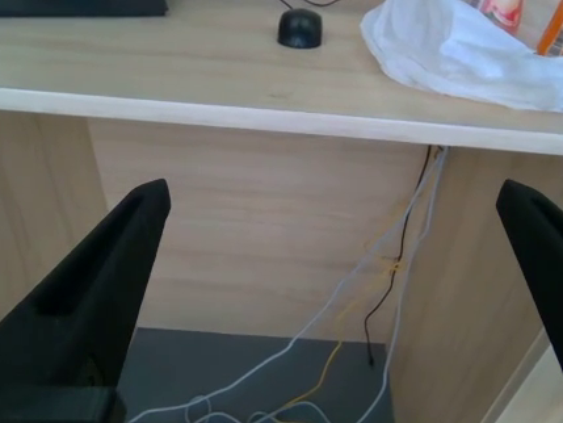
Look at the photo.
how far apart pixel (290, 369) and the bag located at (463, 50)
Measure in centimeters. 107.4 cm
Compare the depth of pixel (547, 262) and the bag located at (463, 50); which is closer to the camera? Pixel (547, 262)
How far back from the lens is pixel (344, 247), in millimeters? 1076 mm
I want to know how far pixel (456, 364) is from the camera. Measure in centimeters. 76.6 cm
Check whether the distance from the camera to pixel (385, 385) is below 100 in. Yes
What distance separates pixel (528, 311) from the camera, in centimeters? 55.0 cm
